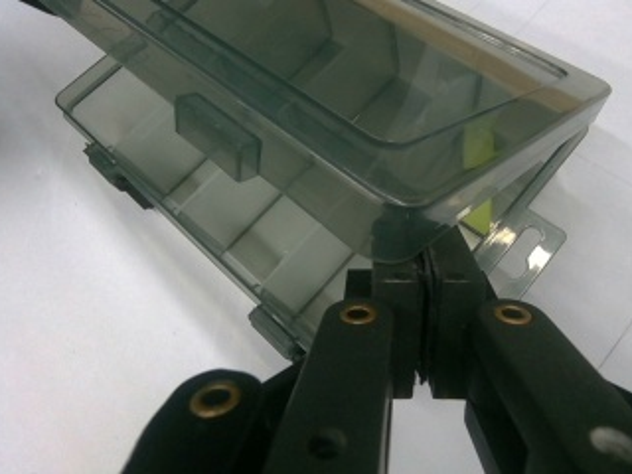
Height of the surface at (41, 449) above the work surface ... 0 centimetres.
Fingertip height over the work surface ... 7 centimetres.
